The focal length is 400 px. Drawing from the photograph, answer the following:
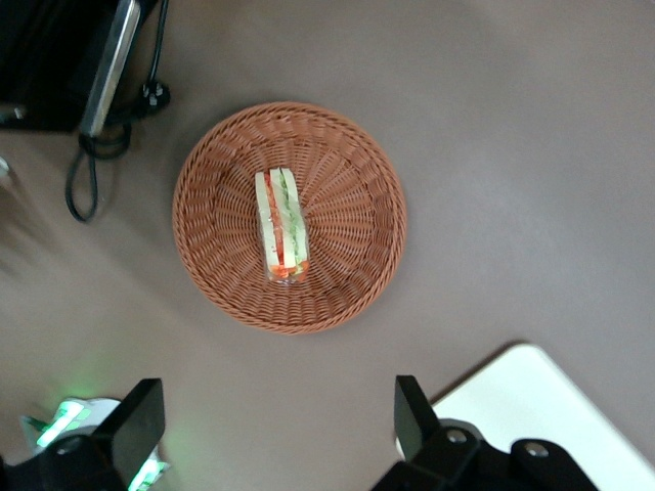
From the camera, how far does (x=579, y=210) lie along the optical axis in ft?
1.704

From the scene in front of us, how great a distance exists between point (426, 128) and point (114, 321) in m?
0.536

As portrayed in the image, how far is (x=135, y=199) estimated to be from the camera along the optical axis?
55.7 cm

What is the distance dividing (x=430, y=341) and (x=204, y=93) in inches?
18.24

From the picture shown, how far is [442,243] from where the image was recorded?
0.544 meters

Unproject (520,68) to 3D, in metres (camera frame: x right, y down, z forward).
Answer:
(0.233, -0.224, 0.482)

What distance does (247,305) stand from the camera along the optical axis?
0.541m

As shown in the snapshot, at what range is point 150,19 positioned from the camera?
1.629 feet

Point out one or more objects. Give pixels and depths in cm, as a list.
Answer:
- wicker basket (353, 272): 54.7 cm

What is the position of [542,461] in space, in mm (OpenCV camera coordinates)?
(51, 51, 95)

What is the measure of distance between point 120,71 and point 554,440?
0.773m

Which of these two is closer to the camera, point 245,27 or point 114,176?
point 245,27

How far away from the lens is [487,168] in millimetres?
515

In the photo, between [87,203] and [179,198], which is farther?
[87,203]

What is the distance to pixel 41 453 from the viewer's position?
0.330ft

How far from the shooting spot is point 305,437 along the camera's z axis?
636mm

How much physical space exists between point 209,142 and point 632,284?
0.589 meters

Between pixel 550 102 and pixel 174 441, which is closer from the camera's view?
pixel 550 102
